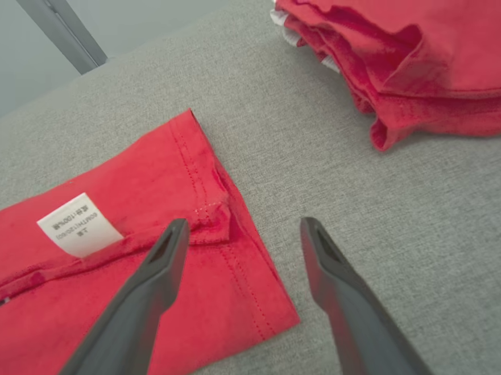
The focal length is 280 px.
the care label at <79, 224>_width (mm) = 27
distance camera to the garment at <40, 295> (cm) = 16
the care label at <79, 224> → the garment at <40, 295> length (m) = 0.06
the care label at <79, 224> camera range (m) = 0.14
